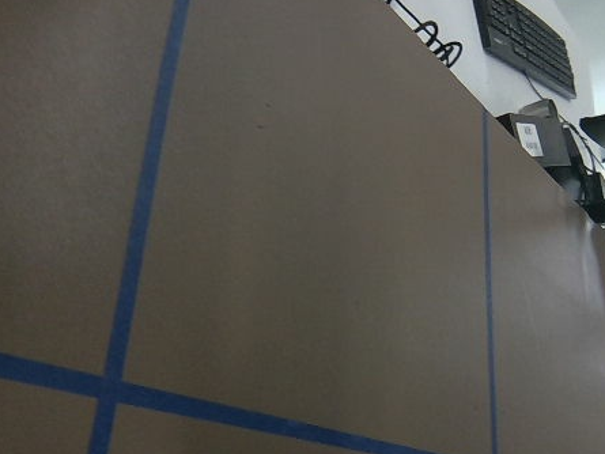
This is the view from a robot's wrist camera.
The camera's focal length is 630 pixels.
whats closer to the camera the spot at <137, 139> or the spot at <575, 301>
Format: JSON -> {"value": "spot at <137, 139>"}
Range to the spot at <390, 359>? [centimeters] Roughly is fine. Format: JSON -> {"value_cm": 48}
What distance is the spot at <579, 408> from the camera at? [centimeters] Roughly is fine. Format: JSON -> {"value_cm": 75}
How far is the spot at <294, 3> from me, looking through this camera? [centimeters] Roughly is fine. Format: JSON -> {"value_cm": 49}
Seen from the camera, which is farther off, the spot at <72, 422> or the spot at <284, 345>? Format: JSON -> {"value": "spot at <284, 345>"}
